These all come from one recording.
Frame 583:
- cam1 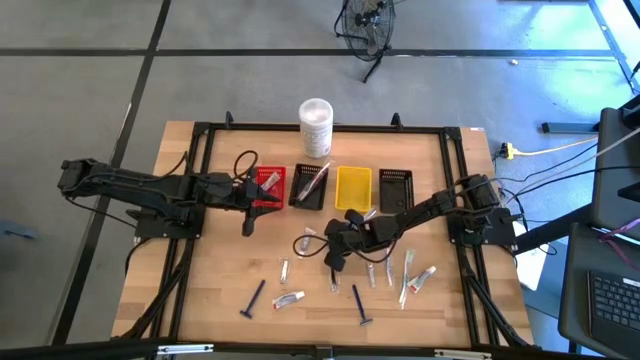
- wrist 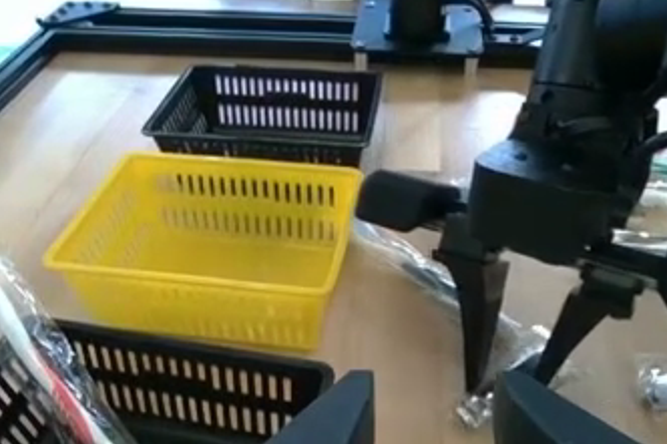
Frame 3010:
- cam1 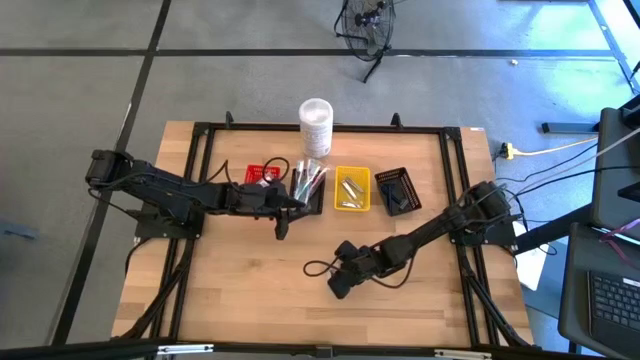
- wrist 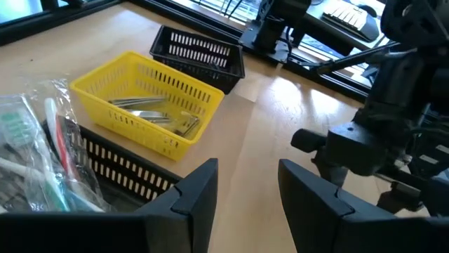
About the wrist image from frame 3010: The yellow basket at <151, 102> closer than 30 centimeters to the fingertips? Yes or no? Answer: yes
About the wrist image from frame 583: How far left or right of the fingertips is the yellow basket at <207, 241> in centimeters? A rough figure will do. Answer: left 12 centimeters
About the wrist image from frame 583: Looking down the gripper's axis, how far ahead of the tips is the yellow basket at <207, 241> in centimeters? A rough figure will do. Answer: 31 centimeters
